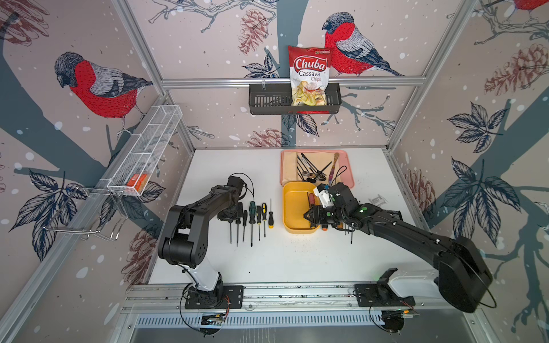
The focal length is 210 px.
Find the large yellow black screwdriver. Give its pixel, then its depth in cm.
(264, 217), 94.3 cm
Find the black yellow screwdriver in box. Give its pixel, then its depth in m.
(259, 221), 0.929 m
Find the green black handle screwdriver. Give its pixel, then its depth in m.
(252, 222), 0.918 m
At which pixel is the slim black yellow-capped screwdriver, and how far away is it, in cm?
(271, 226), 90.6 cm
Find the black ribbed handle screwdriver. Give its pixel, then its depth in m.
(244, 224), 0.924 m
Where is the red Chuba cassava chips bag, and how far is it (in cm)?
(312, 90), 86.9 cm
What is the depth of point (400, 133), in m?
1.18
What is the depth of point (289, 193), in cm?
102.4
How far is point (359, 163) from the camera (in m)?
1.16
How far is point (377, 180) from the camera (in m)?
1.08
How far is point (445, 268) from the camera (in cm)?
41.1
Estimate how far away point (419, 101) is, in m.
1.01
